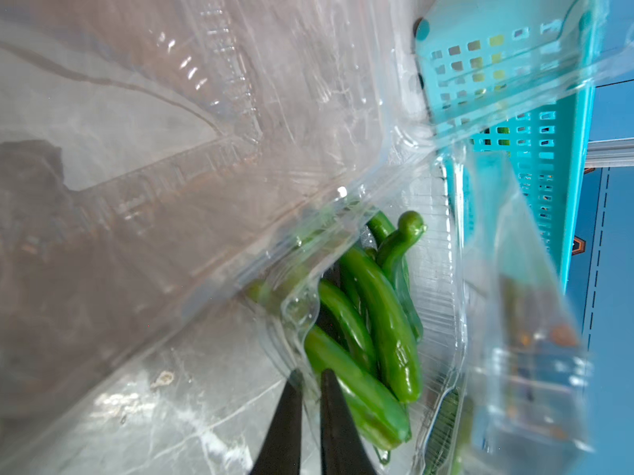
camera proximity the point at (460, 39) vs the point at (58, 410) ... the point at (58, 410)
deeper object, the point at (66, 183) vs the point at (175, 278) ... the point at (175, 278)
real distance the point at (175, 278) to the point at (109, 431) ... 54 mm
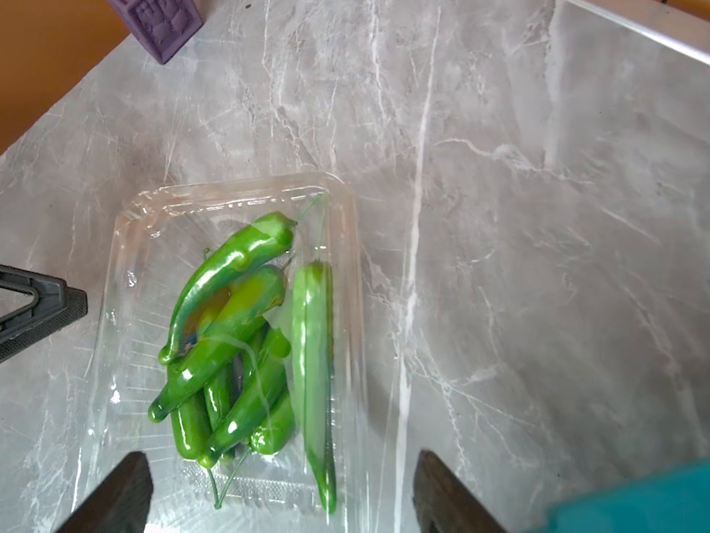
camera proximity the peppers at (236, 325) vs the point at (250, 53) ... the peppers at (236, 325)
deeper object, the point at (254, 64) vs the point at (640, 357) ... the point at (254, 64)
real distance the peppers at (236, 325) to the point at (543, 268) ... 167 mm
